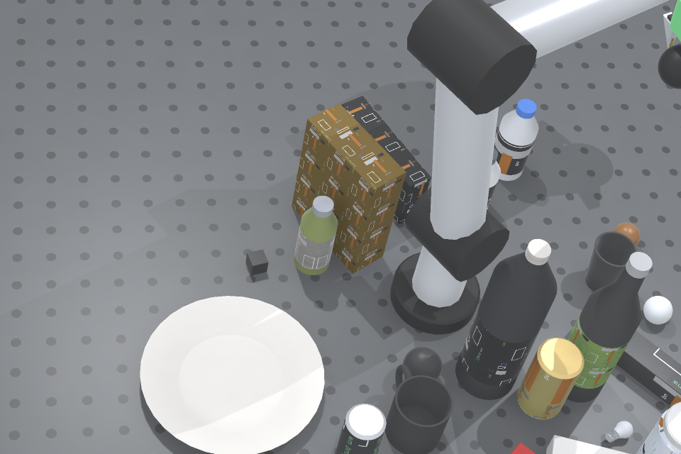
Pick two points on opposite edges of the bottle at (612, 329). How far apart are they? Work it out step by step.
Real size ≈ 7.3 cm
Edges: (581, 313), (630, 339)
Size in pixels = √((630 − 581)² + (339 − 313)²) = 55 px
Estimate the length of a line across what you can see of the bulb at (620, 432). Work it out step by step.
Real size ≈ 3.9 cm
Edges: (610, 442), (630, 423)
Size in pixels = √((630 − 610)² + (442 − 423)²) = 28 px
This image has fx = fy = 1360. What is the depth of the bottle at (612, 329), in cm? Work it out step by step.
Depth = focal length × real size ÷ size in pixels = 1360 × 7.3 ÷ 55 = 180.5 cm
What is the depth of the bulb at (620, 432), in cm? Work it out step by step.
Depth = focal length × real size ÷ size in pixels = 1360 × 3.9 ÷ 28 = 189.4 cm
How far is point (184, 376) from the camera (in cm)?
188.9
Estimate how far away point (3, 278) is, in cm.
194.9
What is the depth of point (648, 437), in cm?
185.5
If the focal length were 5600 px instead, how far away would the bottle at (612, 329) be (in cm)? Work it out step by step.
Depth = focal length × real size ÷ size in pixels = 5600 × 7.3 ÷ 55 = 743.3 cm
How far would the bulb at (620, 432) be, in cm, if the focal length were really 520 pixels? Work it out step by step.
Depth = focal length × real size ÷ size in pixels = 520 × 3.9 ÷ 28 = 72.4 cm
